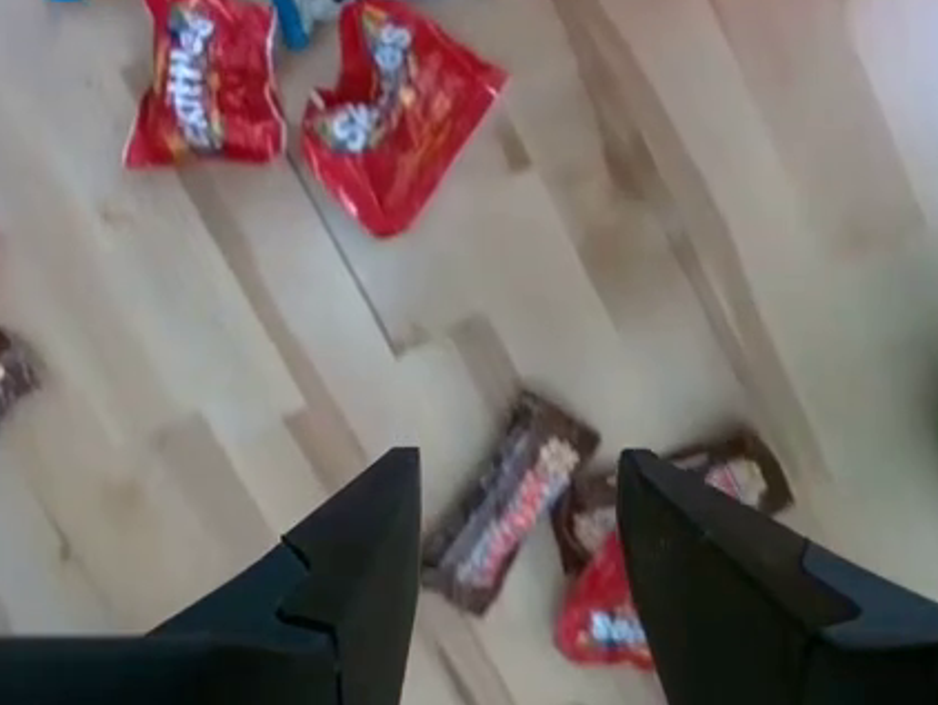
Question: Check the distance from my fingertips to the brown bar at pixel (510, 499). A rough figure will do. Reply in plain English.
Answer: About 7 inches from the brown bar at pixel (510, 499).

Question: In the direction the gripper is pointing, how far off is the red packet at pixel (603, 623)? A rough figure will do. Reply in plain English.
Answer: Close to 6 inches.

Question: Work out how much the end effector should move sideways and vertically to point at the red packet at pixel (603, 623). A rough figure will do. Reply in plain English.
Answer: 2 inches to the right and 6 inches down, roughly.

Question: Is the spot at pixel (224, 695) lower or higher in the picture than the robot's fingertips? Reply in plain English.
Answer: In the picture, the spot at pixel (224, 695) appears lower than the robot's fingertips.

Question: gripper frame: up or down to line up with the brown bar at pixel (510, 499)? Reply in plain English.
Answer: In the gripper's own frame, pointing straight at the brown bar at pixel (510, 499) requires the gripper to move down.

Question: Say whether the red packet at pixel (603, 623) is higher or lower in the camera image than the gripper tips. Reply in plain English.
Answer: The red packet at pixel (603, 623) is lower in the camera image.

